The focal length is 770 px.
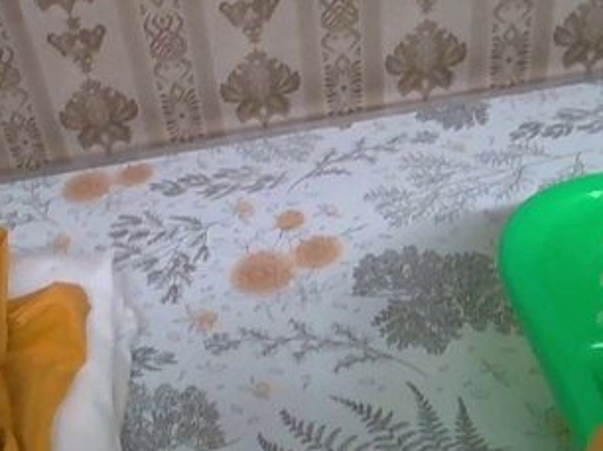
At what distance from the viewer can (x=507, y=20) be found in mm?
656

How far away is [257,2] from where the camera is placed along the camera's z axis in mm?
606

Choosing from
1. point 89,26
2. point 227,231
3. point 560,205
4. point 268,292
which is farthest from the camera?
point 89,26

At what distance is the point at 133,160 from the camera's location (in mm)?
638

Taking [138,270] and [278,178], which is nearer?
[138,270]

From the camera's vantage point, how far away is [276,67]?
64.7 cm

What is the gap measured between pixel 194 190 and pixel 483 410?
0.891 feet

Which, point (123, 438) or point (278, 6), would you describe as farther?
point (278, 6)

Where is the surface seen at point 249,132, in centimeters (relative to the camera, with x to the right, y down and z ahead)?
(-4.7, -8.2, 67.6)

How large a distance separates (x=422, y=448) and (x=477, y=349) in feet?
0.243

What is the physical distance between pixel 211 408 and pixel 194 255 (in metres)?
0.130

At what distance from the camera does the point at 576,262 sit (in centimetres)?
42.5

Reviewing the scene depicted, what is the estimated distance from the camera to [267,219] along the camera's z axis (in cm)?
56.2

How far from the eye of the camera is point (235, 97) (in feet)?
2.160

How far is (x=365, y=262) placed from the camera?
522 mm

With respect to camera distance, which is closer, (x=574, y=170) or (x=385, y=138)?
(x=574, y=170)

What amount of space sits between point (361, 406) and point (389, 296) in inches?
3.32

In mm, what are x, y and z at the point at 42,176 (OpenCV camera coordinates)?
(-226, -43, 645)

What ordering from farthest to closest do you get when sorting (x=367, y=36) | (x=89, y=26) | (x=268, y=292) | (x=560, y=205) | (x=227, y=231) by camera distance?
(x=367, y=36), (x=89, y=26), (x=227, y=231), (x=268, y=292), (x=560, y=205)

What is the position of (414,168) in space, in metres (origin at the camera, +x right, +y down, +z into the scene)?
(0.083, -0.043, 0.592)

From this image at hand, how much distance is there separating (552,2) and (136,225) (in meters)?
0.383

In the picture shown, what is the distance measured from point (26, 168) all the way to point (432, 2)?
37.2cm

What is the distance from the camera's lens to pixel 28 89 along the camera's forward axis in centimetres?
61.7
